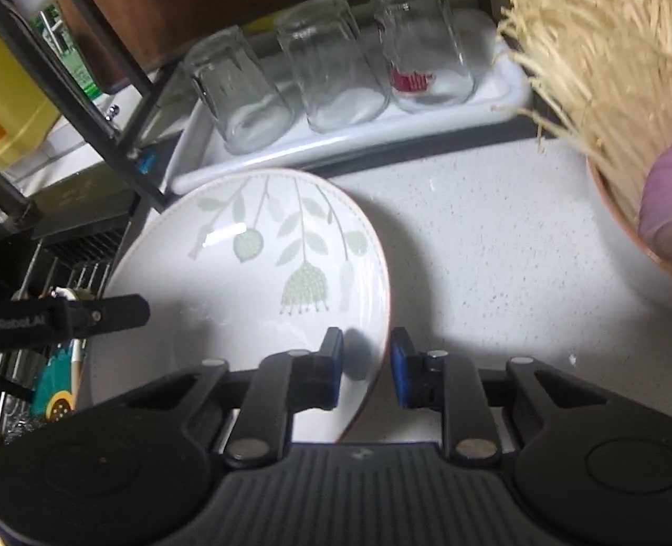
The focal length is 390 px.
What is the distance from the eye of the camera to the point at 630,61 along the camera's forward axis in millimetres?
97

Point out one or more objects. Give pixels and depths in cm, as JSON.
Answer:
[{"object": "plate", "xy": [252, 254], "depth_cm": 23.5}]

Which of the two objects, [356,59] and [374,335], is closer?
[374,335]

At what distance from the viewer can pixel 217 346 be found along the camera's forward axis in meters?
0.200

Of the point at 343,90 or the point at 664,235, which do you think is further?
the point at 343,90

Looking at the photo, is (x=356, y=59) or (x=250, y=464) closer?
(x=250, y=464)

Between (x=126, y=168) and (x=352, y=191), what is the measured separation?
16.7 cm

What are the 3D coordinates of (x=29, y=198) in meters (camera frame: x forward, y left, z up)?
(0.471, 0.493, 0.104)

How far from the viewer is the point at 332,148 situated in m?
0.248

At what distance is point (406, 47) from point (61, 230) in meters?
0.428

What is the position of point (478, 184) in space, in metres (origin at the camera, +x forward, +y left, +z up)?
(0.214, -0.083, 0.052)

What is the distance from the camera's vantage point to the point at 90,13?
197 mm

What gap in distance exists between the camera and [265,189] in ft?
0.756

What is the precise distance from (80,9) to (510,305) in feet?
1.135

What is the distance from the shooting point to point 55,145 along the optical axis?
1.560 ft

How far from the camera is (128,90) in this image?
327mm

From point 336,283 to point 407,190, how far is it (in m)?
0.083

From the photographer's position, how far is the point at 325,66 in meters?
0.253
